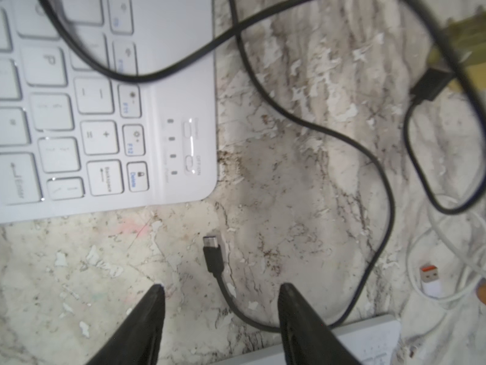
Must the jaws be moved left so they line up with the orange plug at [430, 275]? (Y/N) N
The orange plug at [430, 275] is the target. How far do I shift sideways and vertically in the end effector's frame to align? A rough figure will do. 0.20 meters right, then 0.07 meters down
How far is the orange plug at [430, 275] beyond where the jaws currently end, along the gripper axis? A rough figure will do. 0.07 meters
